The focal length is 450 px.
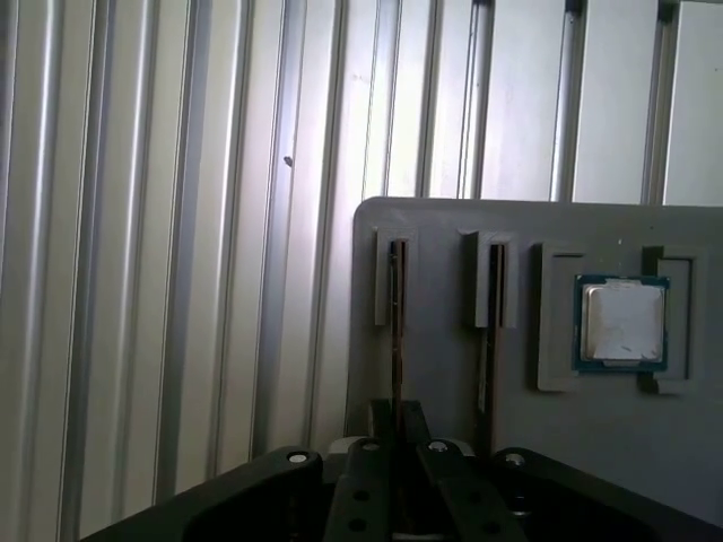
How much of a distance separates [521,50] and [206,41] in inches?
5.22

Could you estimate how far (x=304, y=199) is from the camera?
0.186 m

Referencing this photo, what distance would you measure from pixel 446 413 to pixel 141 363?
0.422ft

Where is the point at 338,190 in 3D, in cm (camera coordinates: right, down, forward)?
(-1.0, -3.6, 18.6)

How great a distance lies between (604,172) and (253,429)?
0.601ft

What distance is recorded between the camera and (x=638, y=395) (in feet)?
0.590

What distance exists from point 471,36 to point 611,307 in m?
0.124

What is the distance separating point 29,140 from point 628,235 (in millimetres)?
250

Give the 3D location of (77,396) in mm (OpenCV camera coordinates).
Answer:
(-121, 51, 187)

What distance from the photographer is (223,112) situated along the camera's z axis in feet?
0.610

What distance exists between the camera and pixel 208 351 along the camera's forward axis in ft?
0.614

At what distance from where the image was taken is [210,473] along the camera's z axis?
0.188 metres

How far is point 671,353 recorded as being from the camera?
17.2cm

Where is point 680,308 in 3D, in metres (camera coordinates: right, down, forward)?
(0.123, 0.013, 0.171)

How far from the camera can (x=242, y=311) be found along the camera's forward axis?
18.7 cm

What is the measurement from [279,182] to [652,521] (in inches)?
6.34

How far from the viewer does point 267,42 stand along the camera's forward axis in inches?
7.32

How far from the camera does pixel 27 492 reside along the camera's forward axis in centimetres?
18.8
